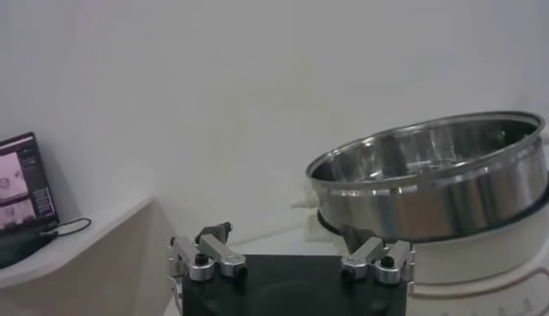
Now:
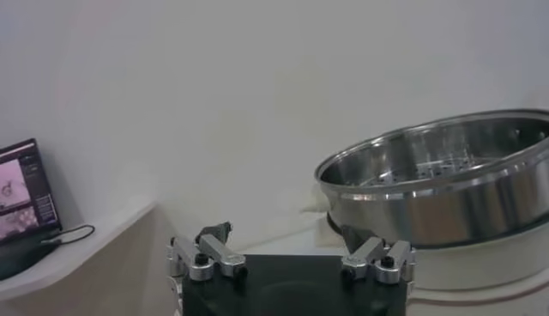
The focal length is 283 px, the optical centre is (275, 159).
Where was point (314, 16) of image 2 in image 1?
[311, 17]
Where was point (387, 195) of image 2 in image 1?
[374, 191]
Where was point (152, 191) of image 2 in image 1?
[149, 187]
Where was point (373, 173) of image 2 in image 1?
[364, 172]
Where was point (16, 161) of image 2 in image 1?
[15, 153]
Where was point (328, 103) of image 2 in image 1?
[324, 103]
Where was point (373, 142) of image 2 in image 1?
[364, 142]
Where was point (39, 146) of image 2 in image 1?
[37, 140]
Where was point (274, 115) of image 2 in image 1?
[270, 113]
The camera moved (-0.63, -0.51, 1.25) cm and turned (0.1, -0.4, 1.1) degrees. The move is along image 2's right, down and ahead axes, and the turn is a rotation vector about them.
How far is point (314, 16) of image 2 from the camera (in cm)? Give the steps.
Same point in image 1: (311, 17)
Lens distortion: small
With the camera's turn undone = (311, 17) rotated by (-0.1, 0.4, -1.1) degrees = (310, 17)
Shift in x = 310 - 314 = -4 px, too small to triangulate
Depth by eye ≈ 65.0 cm
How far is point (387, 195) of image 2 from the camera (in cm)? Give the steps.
Same point in image 1: (374, 191)
Lens distortion: small
With the camera's turn undone = (374, 191) rotated by (-0.1, 0.4, -1.1) degrees = (377, 190)
Shift in x = 377 - 387 = -10 px
Pixels from centre = 377 - 275 = 102 px
Depth = (focal length · move right - pixels from centre · move ahead) / shift = (283 · (-0.63) - 102 · 1.25) / (-10) = (-178.29 - 127.5) / (-10) = -305.79 / (-10) = 30.6 cm
